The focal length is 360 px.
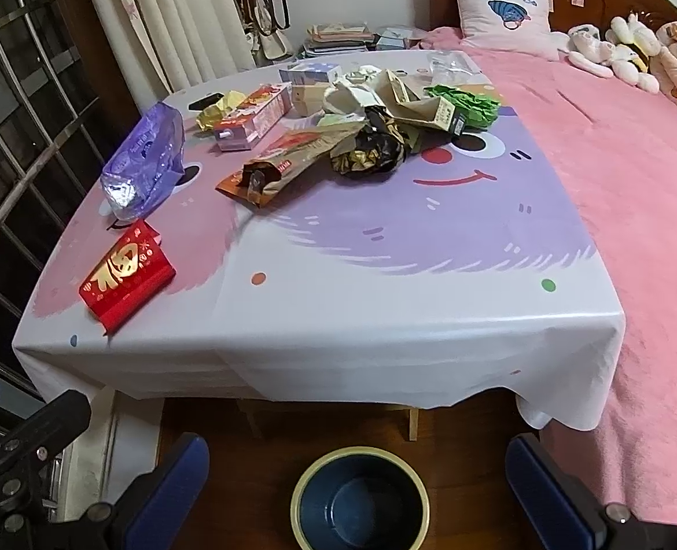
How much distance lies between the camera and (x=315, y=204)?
331 millimetres

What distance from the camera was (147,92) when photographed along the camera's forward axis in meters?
0.719

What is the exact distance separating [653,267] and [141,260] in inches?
26.41

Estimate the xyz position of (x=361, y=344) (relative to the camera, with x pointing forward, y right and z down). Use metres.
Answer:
(0.249, 0.016, 0.050)

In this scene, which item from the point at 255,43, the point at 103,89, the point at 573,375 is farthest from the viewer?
the point at 255,43

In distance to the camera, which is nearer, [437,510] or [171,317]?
[171,317]

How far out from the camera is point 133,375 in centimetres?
31.8

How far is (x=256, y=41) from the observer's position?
100.9 centimetres

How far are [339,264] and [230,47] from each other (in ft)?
3.115

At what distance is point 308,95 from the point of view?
1.409ft

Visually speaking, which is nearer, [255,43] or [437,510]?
[437,510]

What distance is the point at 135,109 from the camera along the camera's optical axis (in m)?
0.776

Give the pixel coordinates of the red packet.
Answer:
[128,276]

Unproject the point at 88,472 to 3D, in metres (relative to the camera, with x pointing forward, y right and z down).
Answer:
(0.521, -0.541, 0.383)

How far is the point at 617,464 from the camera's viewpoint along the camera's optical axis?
26.9cm

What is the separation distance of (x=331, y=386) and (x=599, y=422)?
327 millimetres

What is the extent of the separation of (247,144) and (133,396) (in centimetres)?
35.7

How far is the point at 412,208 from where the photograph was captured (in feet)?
1.012
